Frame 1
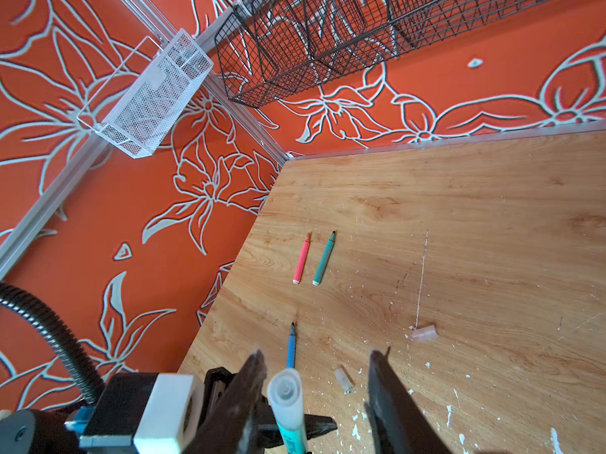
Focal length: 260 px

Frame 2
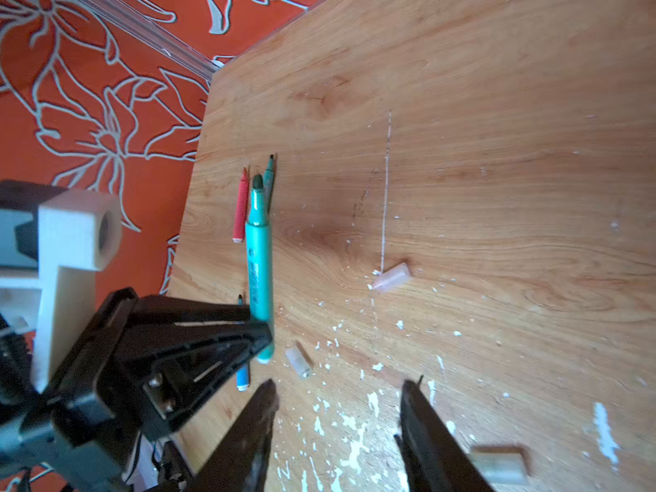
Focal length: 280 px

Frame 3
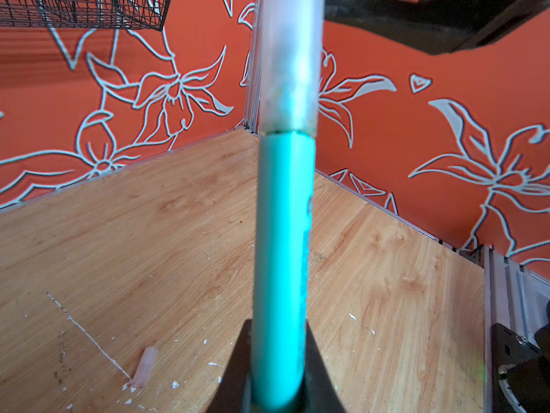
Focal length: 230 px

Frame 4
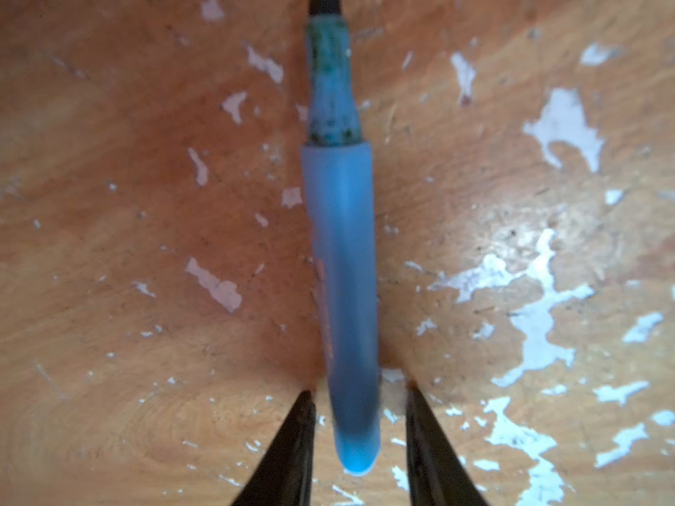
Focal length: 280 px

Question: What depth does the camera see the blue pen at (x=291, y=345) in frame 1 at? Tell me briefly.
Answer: Maybe 0.515 m.

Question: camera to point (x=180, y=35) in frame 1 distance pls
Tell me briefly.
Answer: Point (x=180, y=35) in frame 1 sits about 0.548 m away.

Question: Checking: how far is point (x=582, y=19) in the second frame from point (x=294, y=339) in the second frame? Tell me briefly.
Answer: Around 0.378 m, point to point.

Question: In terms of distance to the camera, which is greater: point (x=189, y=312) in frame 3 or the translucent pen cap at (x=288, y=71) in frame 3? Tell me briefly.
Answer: Point (x=189, y=312) in frame 3 is the more distant one.

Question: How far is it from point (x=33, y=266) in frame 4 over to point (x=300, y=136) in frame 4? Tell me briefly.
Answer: 0.098 m

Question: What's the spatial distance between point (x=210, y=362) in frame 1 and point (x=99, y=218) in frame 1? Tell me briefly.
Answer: Roughly 0.411 m in a straight line.

